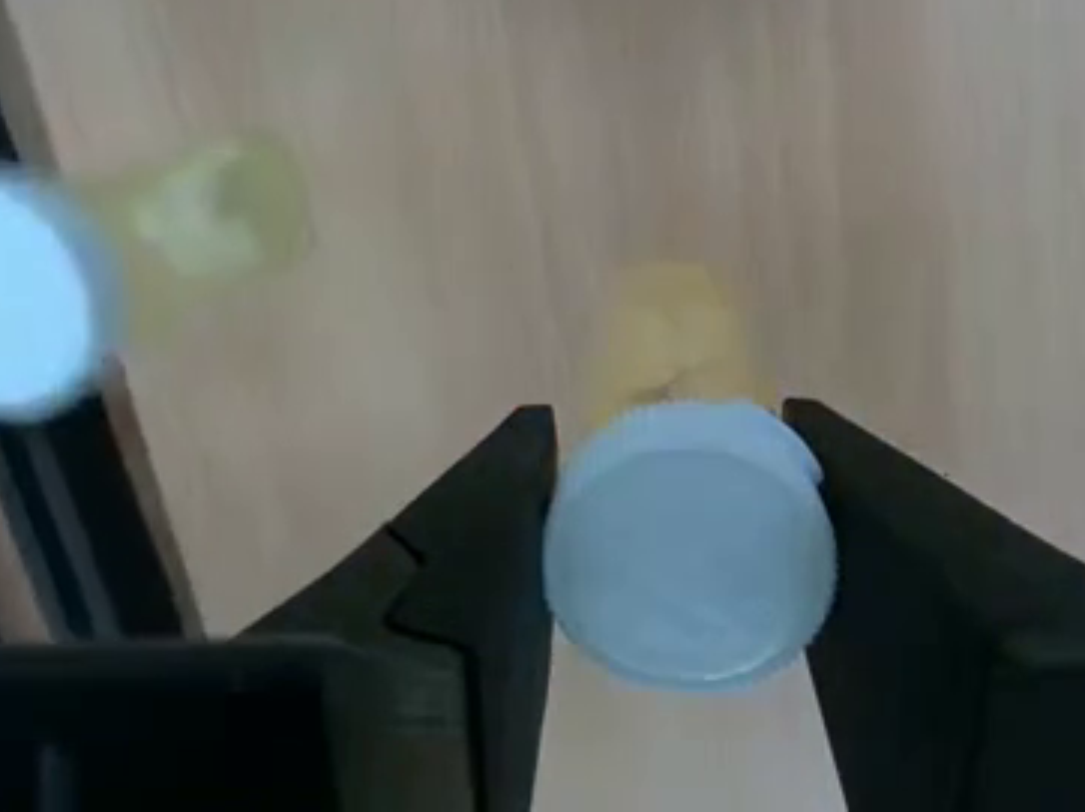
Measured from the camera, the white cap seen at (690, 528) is 3.2 in away.
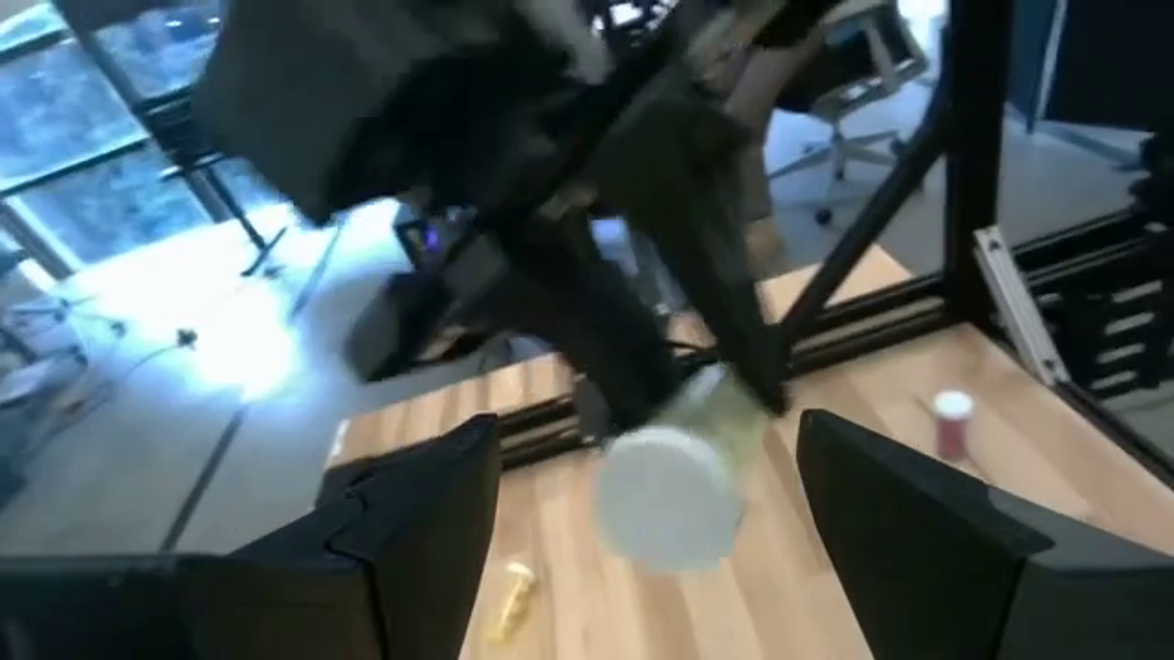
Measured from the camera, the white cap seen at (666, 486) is 4.0 in away.
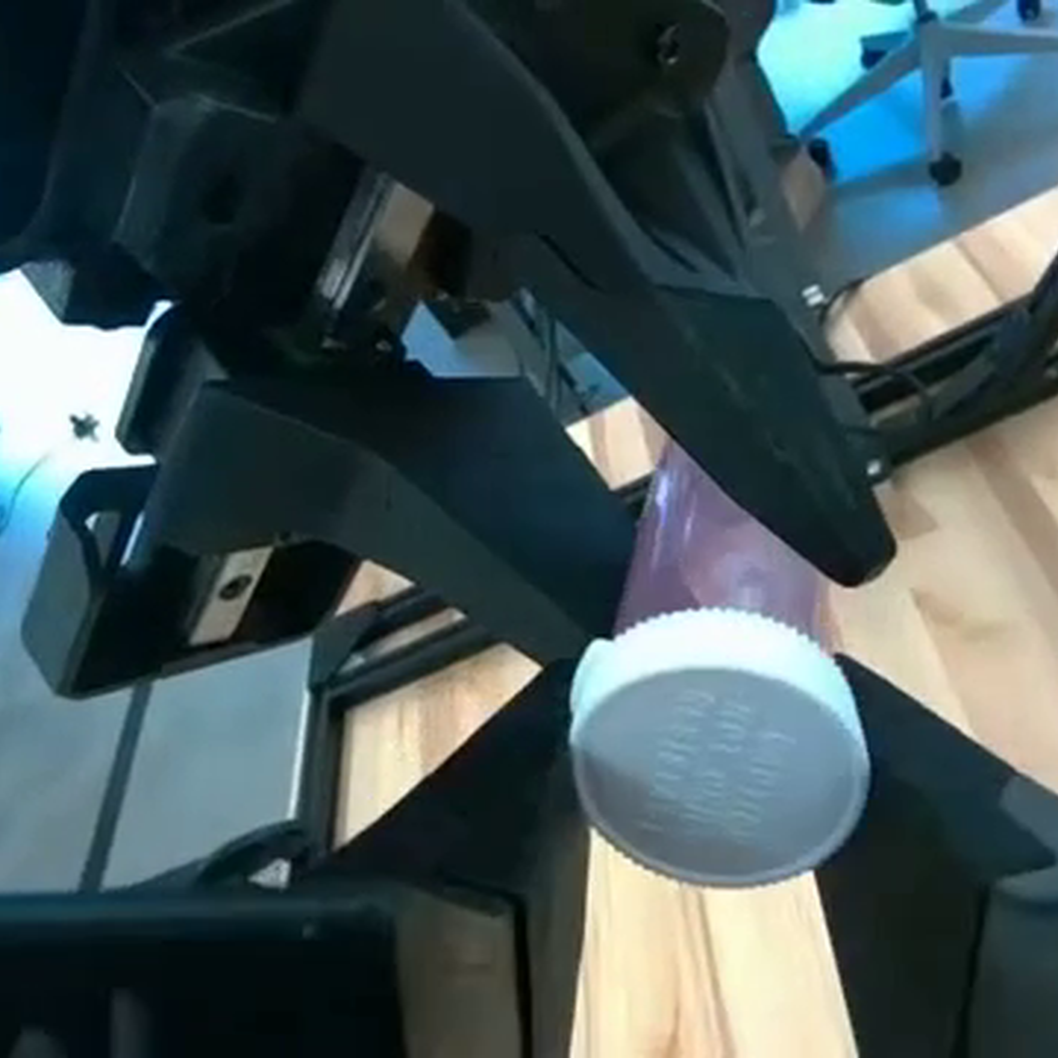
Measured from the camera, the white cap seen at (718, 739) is 3.1 in away.
